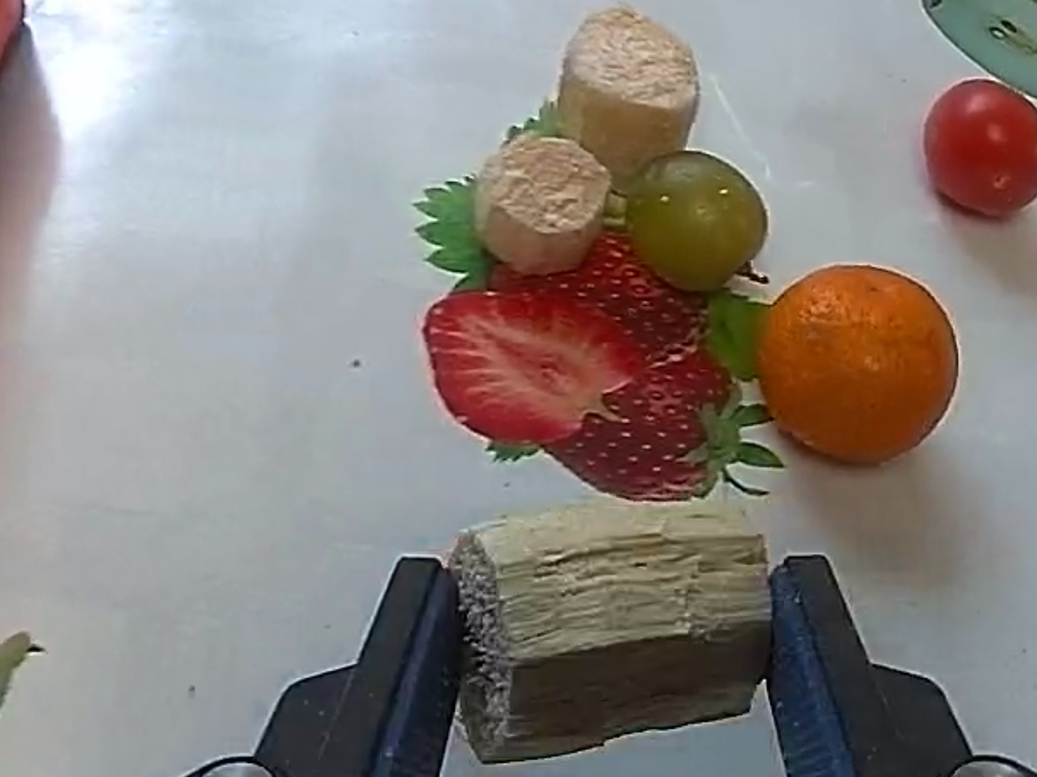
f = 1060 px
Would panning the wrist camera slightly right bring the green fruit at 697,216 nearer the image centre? yes
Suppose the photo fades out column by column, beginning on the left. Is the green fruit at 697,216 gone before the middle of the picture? no
